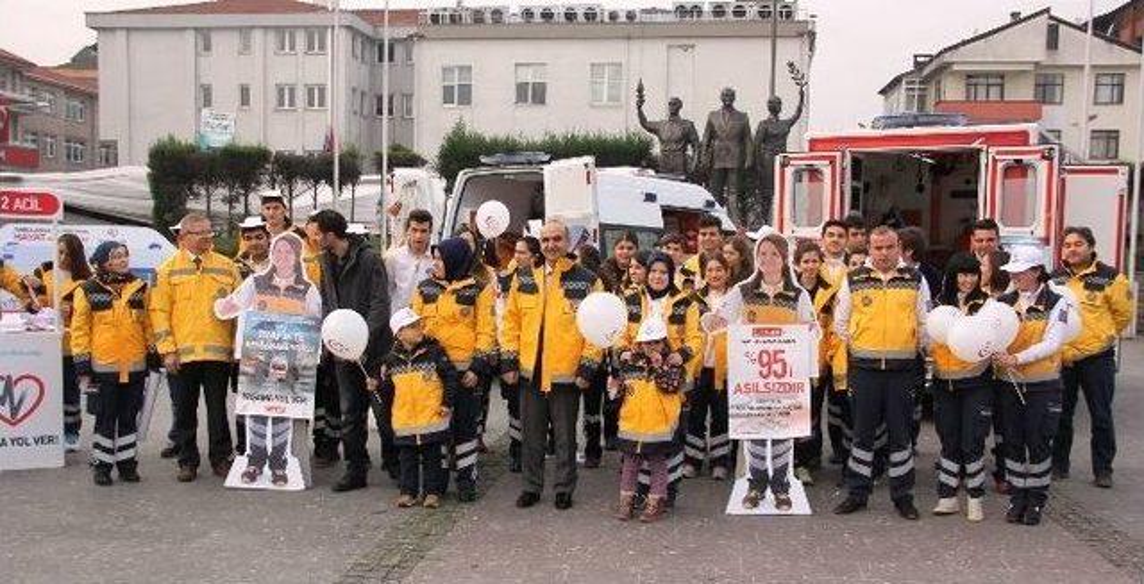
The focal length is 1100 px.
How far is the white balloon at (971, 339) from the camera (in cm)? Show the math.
Opposite edges: (946, 340), (995, 340)
Physical size ≈ 28.4 cm
Size in pixels = 995 − 946 = 49 px
Distance = focal length × physical size / size in pixels = 1100 × 28.4 / 49 = 637.6 cm
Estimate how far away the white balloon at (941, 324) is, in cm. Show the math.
Opposite edges: (952, 305), (930, 341)
Physical size ≈ 24.5 cm
Size in pixels = √((952 − 930)² + (341 − 305)²) = 42 px
Distance = focal length × physical size / size in pixels = 1100 × 24.5 / 42 = 641.7 cm
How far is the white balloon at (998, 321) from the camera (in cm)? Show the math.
Opposite edges: (988, 300), (1014, 341)
Physical size ≈ 28.6 cm
Size in pixels = √((1014 − 988)² + (341 − 300)²) = 49 px
Distance = focal length × physical size / size in pixels = 1100 × 28.6 / 49 = 642.0 cm
